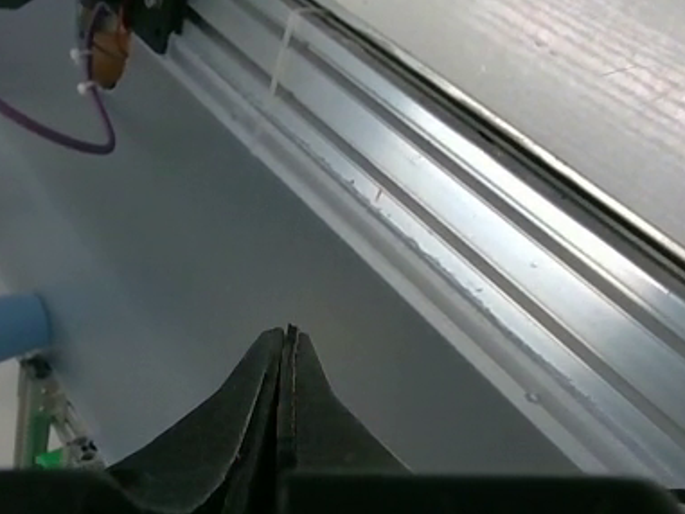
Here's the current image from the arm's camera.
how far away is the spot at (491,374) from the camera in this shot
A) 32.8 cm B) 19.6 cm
A
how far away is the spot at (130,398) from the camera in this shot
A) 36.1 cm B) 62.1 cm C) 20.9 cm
B
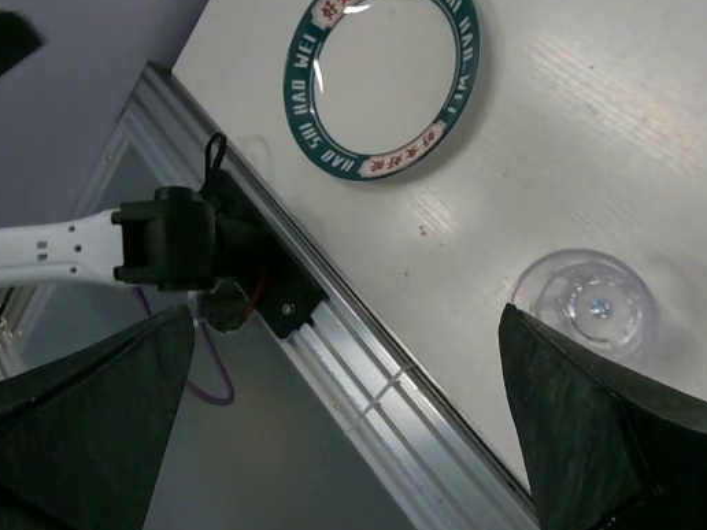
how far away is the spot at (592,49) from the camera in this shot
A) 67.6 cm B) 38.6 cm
B
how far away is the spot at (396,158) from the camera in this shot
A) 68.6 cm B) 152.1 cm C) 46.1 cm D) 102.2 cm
C
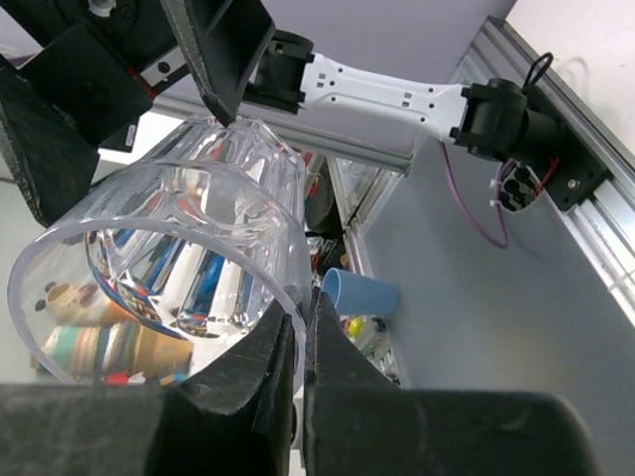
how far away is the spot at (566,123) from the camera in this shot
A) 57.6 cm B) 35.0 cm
A
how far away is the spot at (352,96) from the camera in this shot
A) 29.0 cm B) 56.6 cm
B
